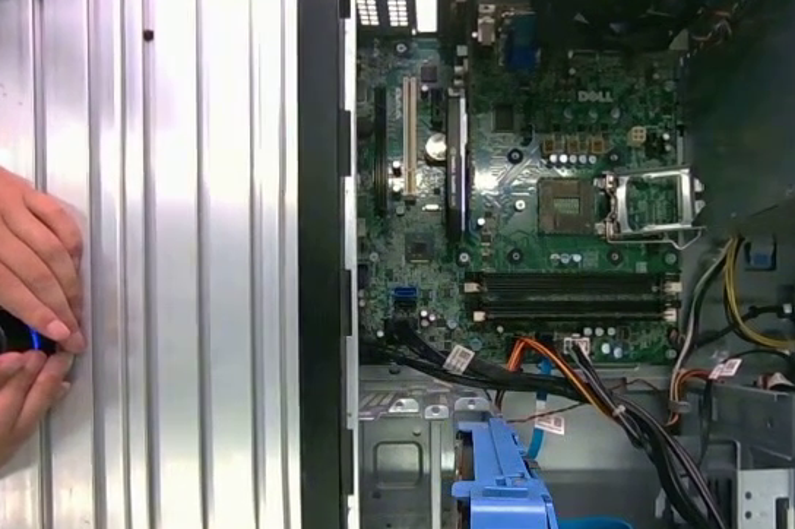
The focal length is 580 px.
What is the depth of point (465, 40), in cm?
41.1
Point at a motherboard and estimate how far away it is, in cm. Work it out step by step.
Position in the image: (501, 233)
Endpoints: (523, 21), (523, 333)
Size in pixels = 333 - 21 = 312 px
Physical size ≈ 21.9 cm
Distance from the camera = focal length * physical size / size in pixels = 580 * 21.9 / 312 = 40.7 cm
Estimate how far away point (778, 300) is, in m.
0.46
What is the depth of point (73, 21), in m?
0.43
